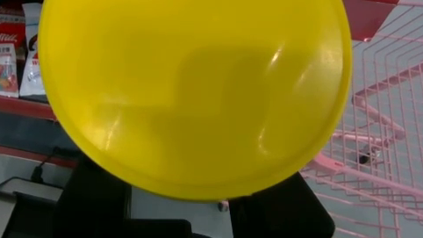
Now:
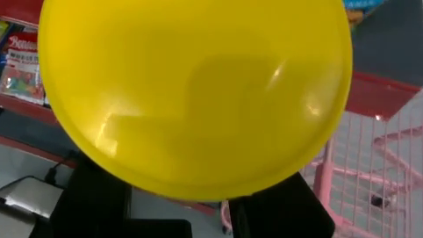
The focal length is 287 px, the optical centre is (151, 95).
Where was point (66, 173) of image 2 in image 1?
[54, 171]
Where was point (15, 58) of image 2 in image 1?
out of view
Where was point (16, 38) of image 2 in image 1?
out of view
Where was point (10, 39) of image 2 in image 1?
out of view
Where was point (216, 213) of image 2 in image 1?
hidden
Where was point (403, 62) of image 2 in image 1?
out of view
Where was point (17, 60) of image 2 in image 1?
out of view
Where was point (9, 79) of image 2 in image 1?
out of view
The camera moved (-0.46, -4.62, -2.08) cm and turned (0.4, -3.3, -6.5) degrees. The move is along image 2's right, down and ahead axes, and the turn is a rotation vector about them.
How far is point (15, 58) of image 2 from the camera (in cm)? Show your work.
Match in image 1: out of view, so can't triangulate
Depth ≈ 69.8 cm
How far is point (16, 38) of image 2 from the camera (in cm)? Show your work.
Match in image 1: out of view, so can't triangulate
Depth ≈ 71.4 cm
